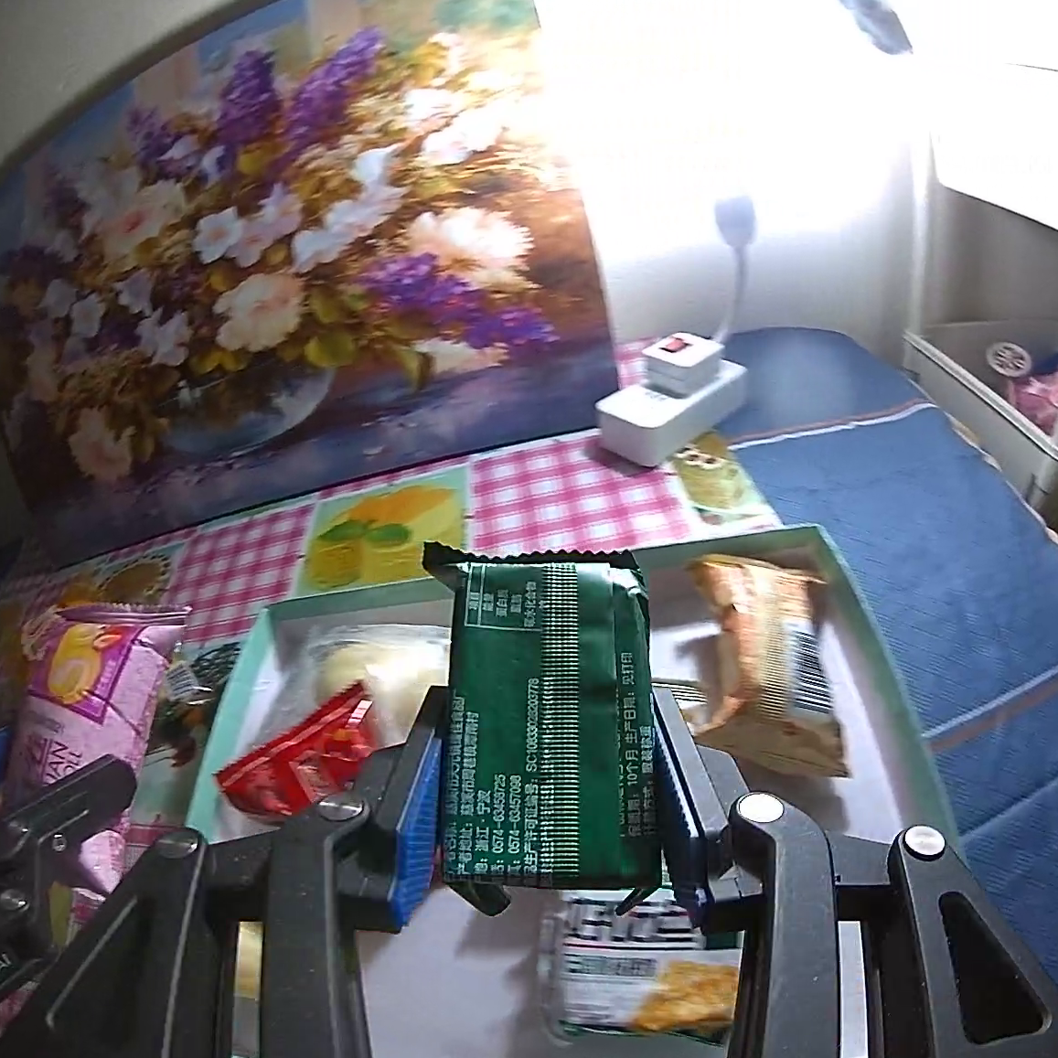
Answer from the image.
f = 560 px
To grab the purple packet at 99,661 from the side while staying clear of the green snack packet at 550,736, approach from its right or left side, camera's view?
Left

Which is horizontally closer to the image's right edge, the purple packet at 99,661 or the green snack packet at 550,736?
The green snack packet

